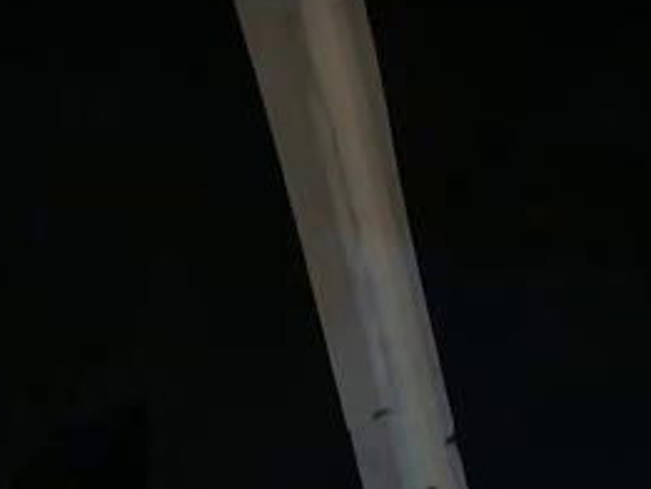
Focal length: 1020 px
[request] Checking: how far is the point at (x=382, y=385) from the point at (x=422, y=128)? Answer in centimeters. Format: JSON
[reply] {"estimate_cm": 13.3}
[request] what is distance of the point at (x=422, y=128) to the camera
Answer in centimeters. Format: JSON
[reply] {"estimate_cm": 50.4}
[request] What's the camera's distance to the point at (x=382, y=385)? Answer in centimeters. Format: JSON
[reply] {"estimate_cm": 52.6}
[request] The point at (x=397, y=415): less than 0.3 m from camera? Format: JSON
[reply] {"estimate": false}
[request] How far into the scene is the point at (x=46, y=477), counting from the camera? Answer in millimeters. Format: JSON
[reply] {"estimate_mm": 86}
